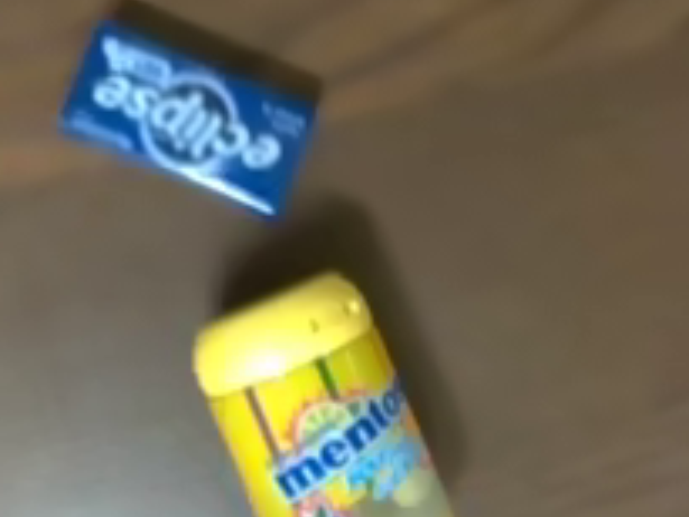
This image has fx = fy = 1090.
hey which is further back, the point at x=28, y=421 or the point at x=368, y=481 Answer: point at x=28, y=421
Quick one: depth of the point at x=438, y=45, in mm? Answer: 375
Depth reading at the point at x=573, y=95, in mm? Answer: 378
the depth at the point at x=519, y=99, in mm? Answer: 377
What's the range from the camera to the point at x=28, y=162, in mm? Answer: 368
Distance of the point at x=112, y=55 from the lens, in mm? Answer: 346
